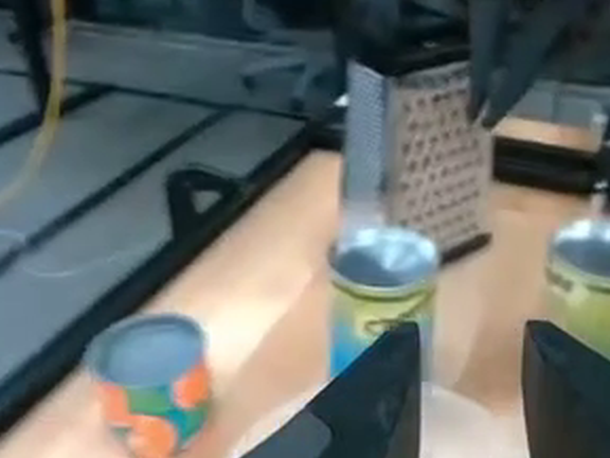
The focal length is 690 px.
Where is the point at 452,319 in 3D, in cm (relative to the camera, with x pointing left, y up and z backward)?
(-11.2, -6.8, -51.0)

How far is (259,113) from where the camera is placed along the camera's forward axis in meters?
3.270

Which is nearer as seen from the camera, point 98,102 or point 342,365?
point 342,365

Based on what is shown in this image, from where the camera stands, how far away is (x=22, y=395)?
44.8 cm

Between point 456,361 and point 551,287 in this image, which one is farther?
point 456,361

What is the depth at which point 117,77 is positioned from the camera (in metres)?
3.710

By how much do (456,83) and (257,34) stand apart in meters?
3.495

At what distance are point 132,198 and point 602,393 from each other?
262.8cm

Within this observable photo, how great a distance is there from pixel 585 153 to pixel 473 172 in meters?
0.230

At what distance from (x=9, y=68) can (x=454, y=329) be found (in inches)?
152.38

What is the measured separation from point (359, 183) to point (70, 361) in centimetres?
23.5

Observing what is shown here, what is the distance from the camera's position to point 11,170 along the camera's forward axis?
2.828 metres

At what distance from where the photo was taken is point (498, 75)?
1.032ft

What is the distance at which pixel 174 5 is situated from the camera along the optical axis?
3.946m

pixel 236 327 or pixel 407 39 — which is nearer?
pixel 407 39

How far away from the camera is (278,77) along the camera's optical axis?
360.9 centimetres

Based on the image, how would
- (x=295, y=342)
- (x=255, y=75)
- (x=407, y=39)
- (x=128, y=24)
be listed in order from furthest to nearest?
1. (x=128, y=24)
2. (x=255, y=75)
3. (x=295, y=342)
4. (x=407, y=39)

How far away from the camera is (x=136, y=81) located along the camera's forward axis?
3645 mm

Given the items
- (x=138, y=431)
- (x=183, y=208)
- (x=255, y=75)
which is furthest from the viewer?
(x=255, y=75)

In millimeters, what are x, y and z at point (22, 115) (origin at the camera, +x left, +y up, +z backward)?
(1256, 512, -3294)

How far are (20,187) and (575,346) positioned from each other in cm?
283.1

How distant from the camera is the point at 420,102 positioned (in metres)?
0.484

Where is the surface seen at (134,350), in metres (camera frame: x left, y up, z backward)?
(0.098, -0.071, -0.421)
